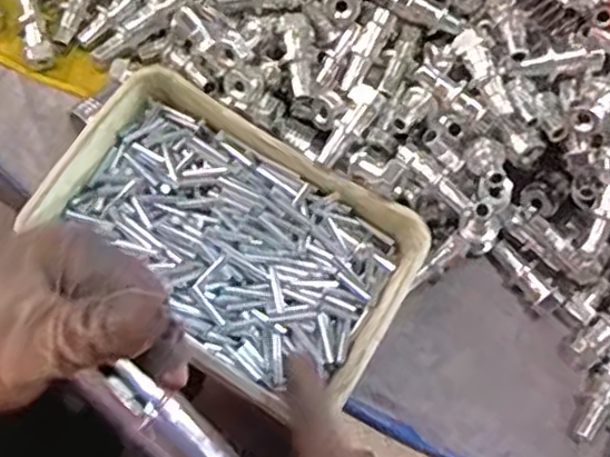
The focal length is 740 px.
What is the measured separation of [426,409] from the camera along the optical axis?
0.429 metres

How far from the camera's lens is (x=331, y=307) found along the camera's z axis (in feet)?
1.382

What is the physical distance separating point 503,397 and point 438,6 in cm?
23.2

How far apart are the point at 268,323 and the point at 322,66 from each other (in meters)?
0.158

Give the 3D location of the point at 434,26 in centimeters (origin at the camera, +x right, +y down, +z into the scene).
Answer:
(7.5, -11.7, 42.7)

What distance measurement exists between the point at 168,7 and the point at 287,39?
0.084 meters

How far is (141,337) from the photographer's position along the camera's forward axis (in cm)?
26.4

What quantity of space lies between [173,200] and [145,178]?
2.1cm

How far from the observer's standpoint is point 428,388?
434mm

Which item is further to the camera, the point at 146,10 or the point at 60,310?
the point at 146,10

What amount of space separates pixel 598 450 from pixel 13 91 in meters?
0.416

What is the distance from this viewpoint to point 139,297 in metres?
0.265

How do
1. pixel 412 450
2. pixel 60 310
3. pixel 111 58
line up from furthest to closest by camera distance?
pixel 111 58 > pixel 412 450 > pixel 60 310

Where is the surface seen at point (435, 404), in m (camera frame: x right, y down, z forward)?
(0.076, 0.102, 0.432)

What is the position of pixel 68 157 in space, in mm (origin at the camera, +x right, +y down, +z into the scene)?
(-133, -40, 411)

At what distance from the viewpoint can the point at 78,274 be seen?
0.932ft

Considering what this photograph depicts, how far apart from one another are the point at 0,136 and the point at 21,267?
201 mm

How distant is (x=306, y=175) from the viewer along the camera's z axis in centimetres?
43.2

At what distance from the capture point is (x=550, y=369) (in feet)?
1.487

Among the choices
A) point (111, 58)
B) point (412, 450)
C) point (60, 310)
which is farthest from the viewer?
point (111, 58)

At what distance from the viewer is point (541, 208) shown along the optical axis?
46.1cm

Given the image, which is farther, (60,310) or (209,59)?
(209,59)

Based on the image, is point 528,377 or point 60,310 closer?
point 60,310
